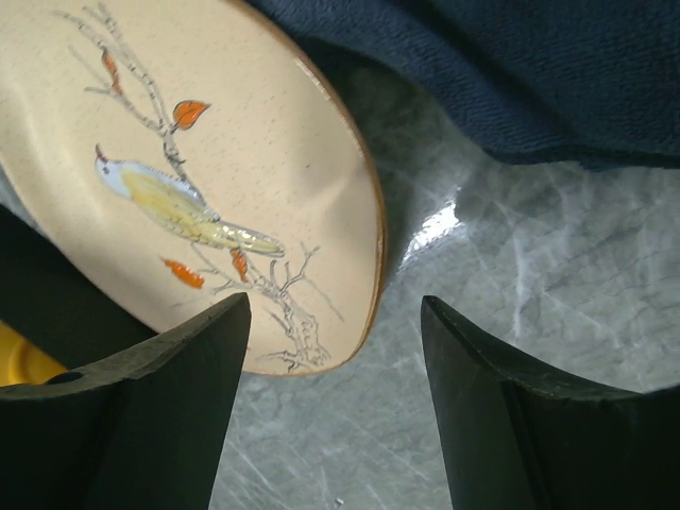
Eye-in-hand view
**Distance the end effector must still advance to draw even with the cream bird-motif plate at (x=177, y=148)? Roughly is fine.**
Looking down the gripper's axis, the fingertips are behind the cream bird-motif plate at (x=177, y=148) by 67 mm.

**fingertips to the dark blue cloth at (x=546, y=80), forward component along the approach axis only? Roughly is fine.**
Depth-wise, along the approach, the dark blue cloth at (x=546, y=80) lies in front of the fingers by 16 mm.

